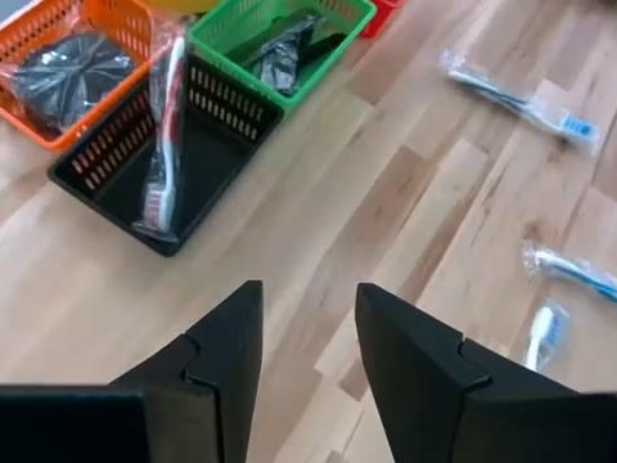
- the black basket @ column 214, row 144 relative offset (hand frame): Left: 2.6 inches / up: 0.1 inches / forward: 11.4 inches.
